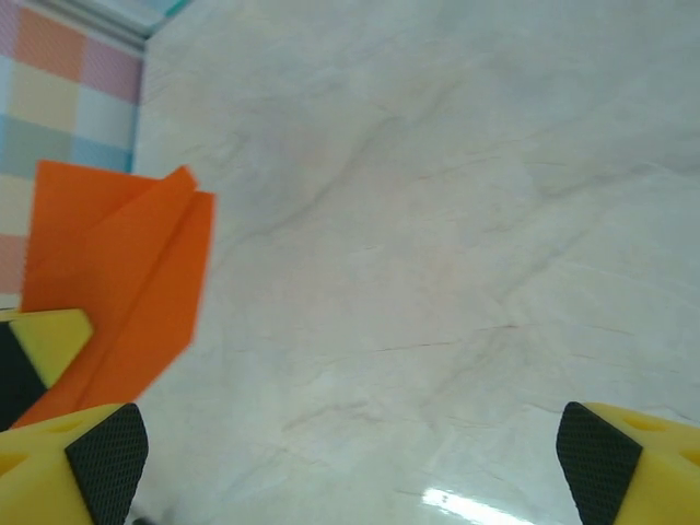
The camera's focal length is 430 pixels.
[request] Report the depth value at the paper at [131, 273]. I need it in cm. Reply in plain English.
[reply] The z-distance from the camera to the paper at [131, 273] is 24.1 cm.
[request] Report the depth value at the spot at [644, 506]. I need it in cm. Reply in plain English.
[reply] The z-distance from the camera to the spot at [644, 506] is 6.7 cm.
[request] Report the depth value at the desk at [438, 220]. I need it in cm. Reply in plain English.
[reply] The z-distance from the camera to the desk at [438, 220] is 30.5 cm.
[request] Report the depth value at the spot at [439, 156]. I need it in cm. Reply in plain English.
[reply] The z-distance from the camera to the spot at [439, 156] is 31.0 cm.
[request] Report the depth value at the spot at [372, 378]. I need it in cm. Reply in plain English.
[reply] The z-distance from the camera to the spot at [372, 378] is 33.0 cm.
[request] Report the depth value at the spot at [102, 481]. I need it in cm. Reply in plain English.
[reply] The z-distance from the camera to the spot at [102, 481] is 7.9 cm.
